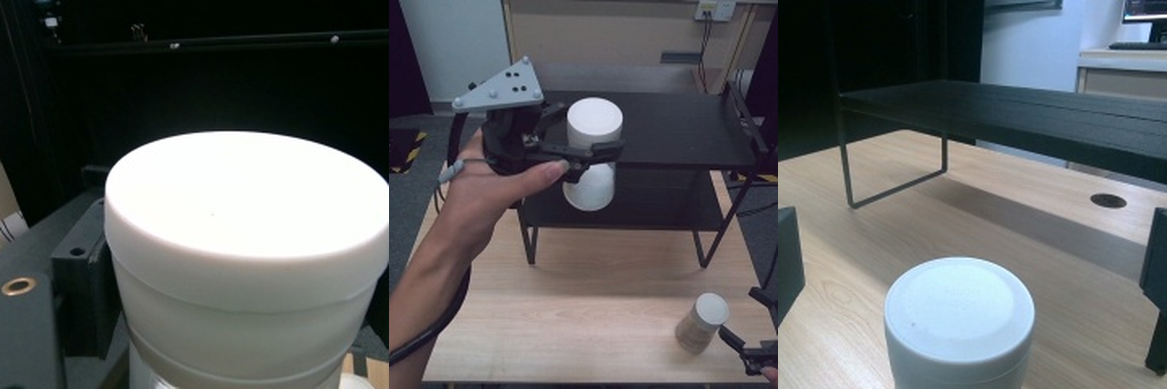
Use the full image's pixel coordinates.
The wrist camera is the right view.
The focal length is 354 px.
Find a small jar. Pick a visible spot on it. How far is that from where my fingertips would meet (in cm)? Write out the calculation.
Where the fingertips would meet: pixel (967, 214), depth: about 11.2 cm
Small jar: pixel (958, 323), depth: about 12.3 cm
Forward = object depth - fingertip depth = 12.3 - 11.2 = 1.1 cm
Right of the fingertips: about -0.2 cm
Down from the fingertips: about 3.8 cm
Straight-line distance = sqrt(forward^2 + right^2 + down^2) = sqrt(1.1^2 + (-0.2)^2 + 3.8^2) = 4.0 cm
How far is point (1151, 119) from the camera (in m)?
0.31
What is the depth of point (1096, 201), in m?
0.57
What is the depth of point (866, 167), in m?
0.73
